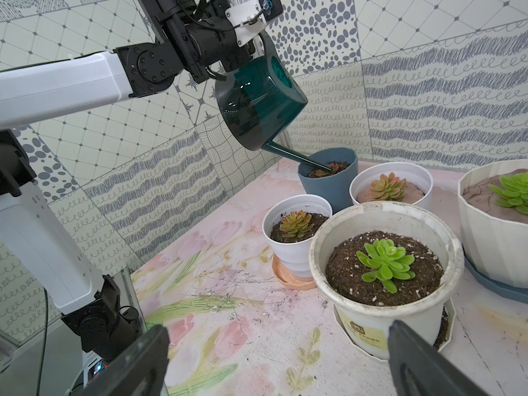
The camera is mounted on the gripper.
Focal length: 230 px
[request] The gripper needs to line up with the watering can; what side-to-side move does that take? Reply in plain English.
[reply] The lateral shift required before the jaws line up with the watering can is 3.0cm left.
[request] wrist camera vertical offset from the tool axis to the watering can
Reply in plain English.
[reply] The gripper's vertical error to the watering can, expressed in its own frame, is 4.6cm up.
